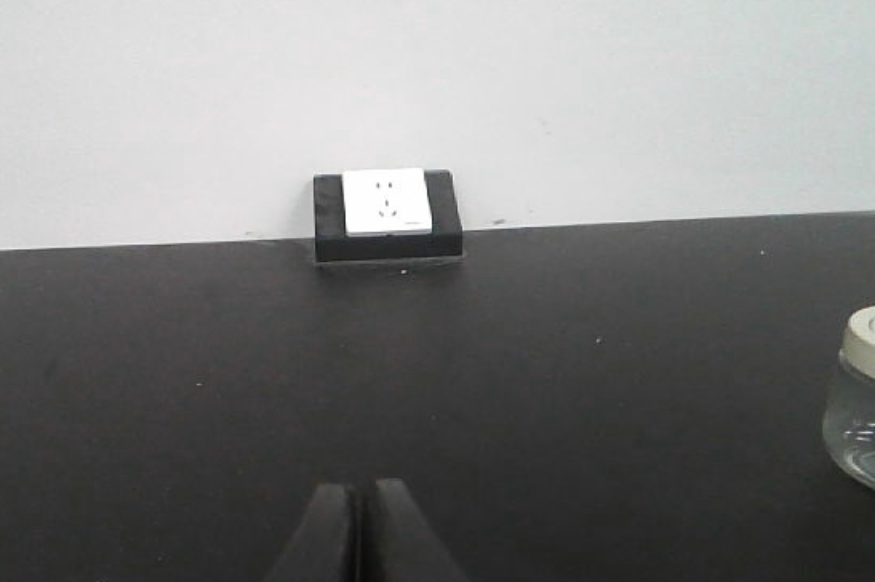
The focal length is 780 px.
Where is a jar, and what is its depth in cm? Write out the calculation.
Location: (858, 400)
Edge pixels: (855, 314), (855, 477)
Span in pixels = 477 - 314 = 163 px
Actual span ≈ 8.2 cm
Distance = focal length · actual span / span in pixels = 780 · 8.2 / 163 = 39.2 cm
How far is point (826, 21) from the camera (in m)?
0.797
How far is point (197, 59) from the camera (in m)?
0.782
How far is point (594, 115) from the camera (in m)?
0.826
